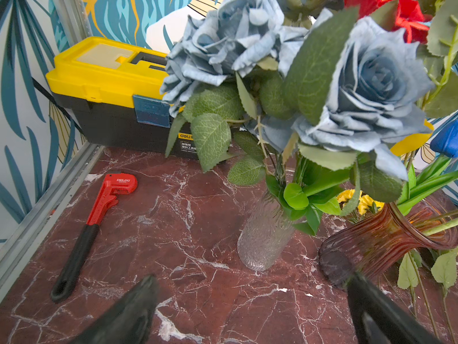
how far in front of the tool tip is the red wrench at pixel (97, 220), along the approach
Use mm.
209 mm.
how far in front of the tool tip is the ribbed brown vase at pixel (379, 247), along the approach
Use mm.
158 mm.
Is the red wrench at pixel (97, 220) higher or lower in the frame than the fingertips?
Higher.
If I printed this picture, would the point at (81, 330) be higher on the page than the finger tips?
No.
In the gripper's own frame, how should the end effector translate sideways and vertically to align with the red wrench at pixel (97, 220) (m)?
0.279 m left, 0.141 m down.
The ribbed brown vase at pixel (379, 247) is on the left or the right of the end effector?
Right.
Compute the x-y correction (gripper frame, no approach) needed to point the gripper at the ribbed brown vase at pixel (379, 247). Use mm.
201 mm right, 150 mm down.
